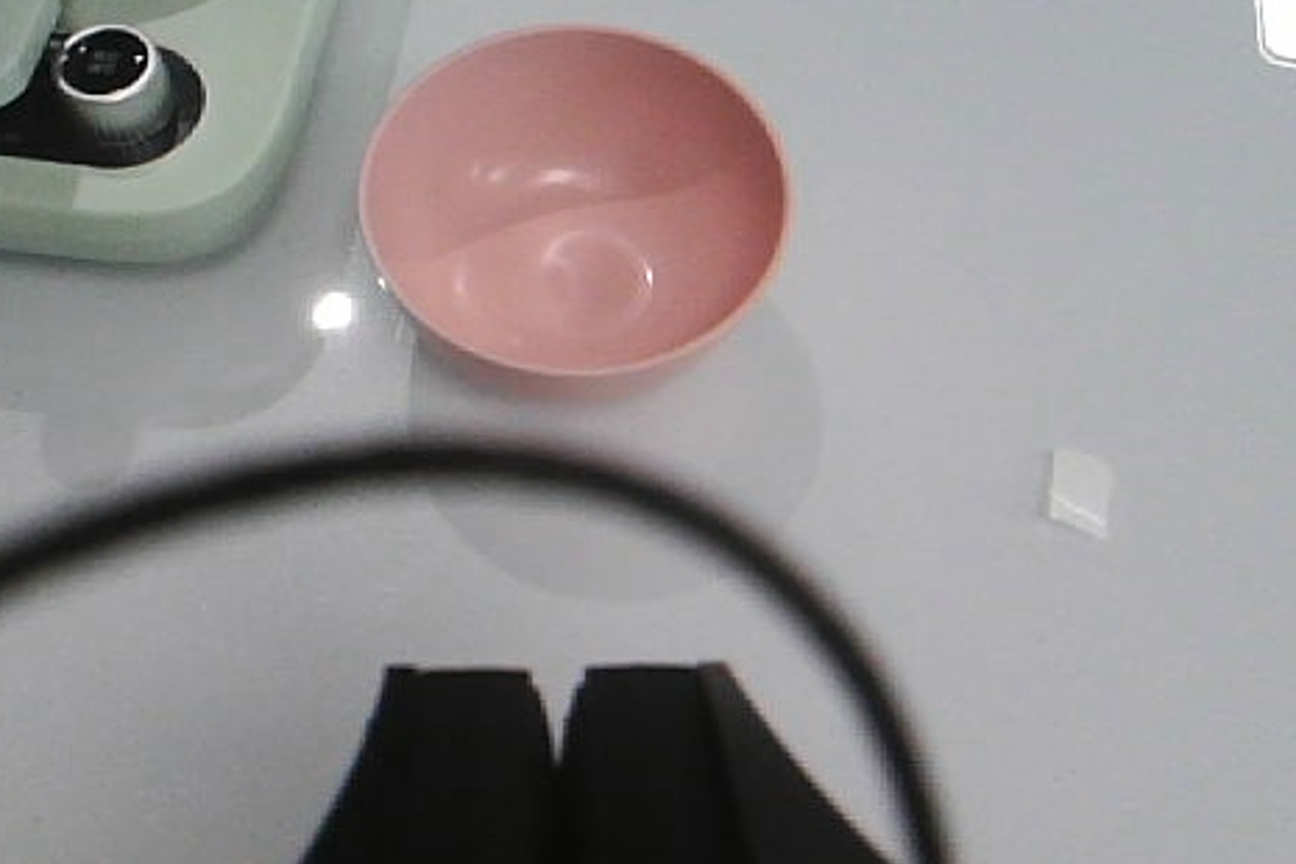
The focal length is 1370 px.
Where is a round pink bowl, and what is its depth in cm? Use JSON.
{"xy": [575, 193], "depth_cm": 47.7}
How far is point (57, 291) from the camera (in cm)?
47.3
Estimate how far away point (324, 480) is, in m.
0.44
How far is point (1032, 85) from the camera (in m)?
0.52
